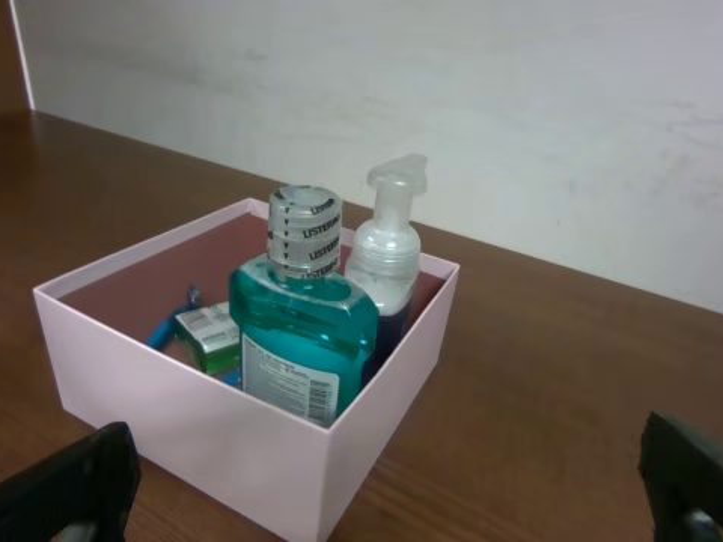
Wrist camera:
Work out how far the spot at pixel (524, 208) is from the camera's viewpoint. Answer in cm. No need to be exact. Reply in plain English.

Along the camera's viewing axis, the spot at pixel (524, 208) is 59 cm out.

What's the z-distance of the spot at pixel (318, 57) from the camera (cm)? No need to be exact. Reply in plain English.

The distance between the lens and the spot at pixel (318, 57) is 64 cm.

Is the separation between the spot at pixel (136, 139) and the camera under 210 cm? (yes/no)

Yes.

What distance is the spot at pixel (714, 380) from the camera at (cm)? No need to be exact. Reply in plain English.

The spot at pixel (714, 380) sits 43 cm from the camera.

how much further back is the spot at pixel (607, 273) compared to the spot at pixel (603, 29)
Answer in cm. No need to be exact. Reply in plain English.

Relative to the spot at pixel (603, 29), the spot at pixel (607, 273) is further back by 9 cm.

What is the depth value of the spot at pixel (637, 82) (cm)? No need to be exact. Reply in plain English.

The camera is separated from the spot at pixel (637, 82) by 49 cm.

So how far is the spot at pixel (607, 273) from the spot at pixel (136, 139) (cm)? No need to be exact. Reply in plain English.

The segment joining the spot at pixel (607, 273) and the spot at pixel (136, 139) has a length of 77 cm.

